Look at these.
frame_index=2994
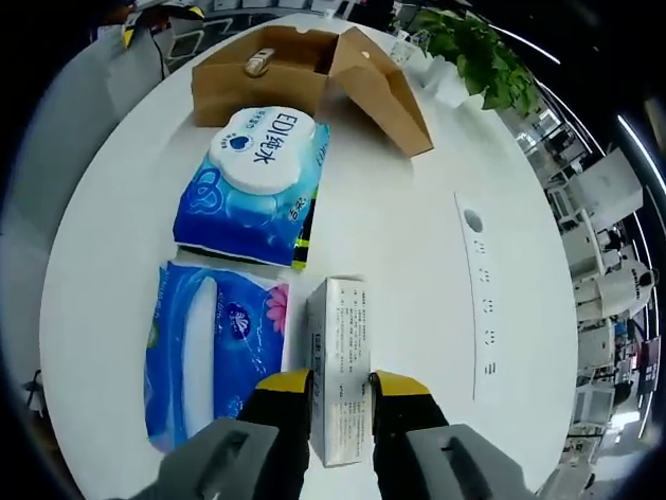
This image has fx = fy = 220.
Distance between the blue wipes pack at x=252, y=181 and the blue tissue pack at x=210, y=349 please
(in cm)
10.2
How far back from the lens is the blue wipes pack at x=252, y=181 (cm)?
13.1
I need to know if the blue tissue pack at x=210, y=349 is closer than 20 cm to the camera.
yes
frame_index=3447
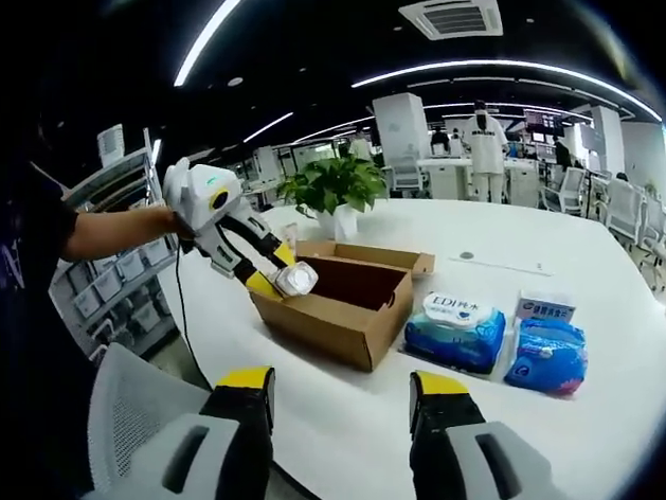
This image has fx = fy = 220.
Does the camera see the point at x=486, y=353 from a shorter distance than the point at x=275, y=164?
yes
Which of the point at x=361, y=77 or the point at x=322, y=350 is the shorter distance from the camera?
point at x=322, y=350
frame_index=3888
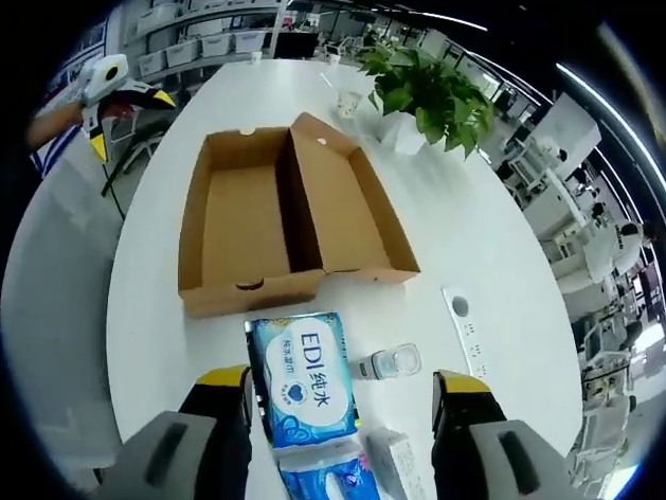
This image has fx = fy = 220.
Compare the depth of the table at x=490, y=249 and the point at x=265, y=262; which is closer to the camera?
point at x=265, y=262
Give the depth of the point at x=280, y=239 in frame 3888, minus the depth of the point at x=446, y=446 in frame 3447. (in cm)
29.3
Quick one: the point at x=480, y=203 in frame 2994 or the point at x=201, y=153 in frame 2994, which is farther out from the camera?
point at x=480, y=203 in frame 2994
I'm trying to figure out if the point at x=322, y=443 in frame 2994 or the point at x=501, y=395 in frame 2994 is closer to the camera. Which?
point at x=322, y=443 in frame 2994
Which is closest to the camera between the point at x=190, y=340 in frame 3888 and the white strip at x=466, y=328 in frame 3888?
point at x=190, y=340 in frame 3888
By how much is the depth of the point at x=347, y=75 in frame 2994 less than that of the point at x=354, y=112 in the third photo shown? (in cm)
48.4
